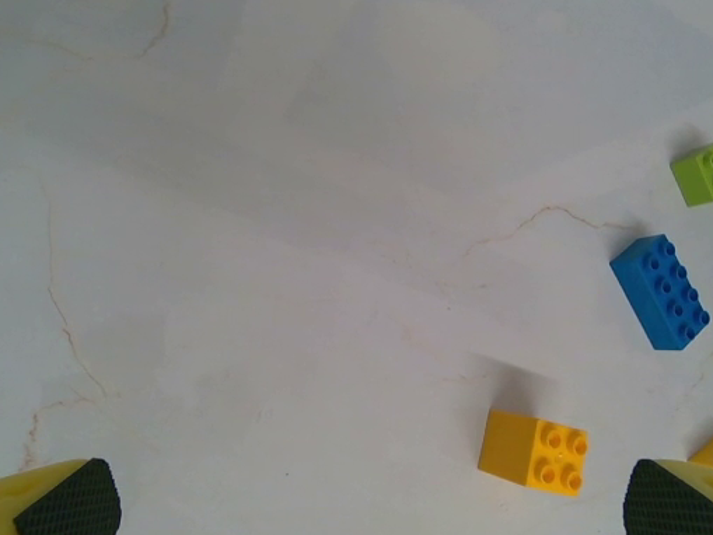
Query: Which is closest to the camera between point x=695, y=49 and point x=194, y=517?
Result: I'd say point x=194, y=517.
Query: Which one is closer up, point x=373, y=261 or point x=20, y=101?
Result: I'd say point x=20, y=101.
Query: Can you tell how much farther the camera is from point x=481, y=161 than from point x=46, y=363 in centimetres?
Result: I'd say 9cm.
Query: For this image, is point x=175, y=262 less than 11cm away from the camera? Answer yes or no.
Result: No.
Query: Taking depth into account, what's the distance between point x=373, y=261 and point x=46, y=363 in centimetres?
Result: 15cm or so.
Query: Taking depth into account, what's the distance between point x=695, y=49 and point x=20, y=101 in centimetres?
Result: 41cm
